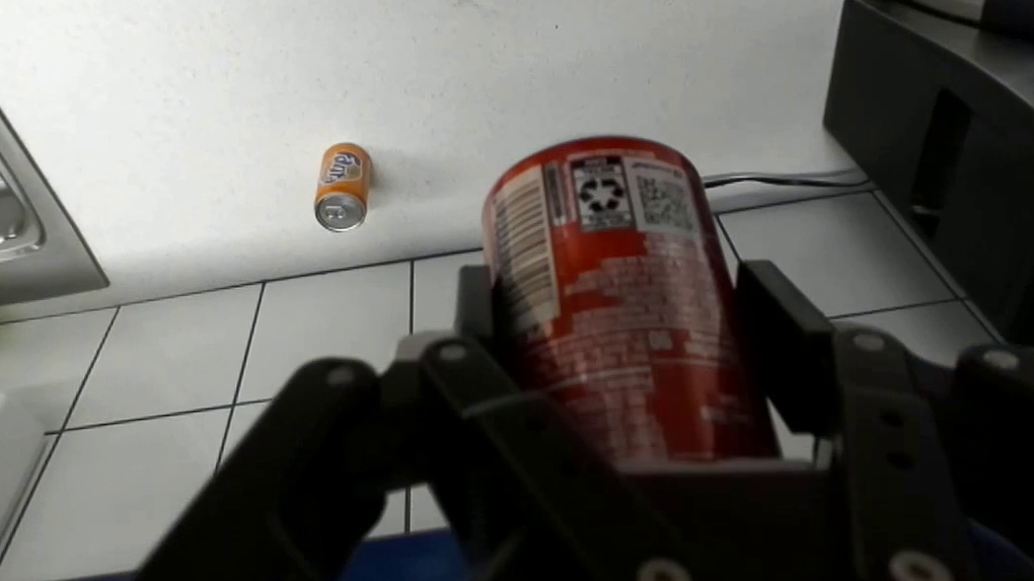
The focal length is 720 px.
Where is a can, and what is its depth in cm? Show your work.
Position in the image: (347, 163)
Opposite edges: (318, 184), (368, 190)
Apparent size = √((368 − 318)² + (190 − 184)²) = 50 px
True size ≈ 5.5 cm
Distance = focal length × true size / apparent size = 720 × 5.5 / 50 = 79.2 cm
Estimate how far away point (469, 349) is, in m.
0.124
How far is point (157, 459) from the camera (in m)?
0.770
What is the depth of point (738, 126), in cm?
86.4
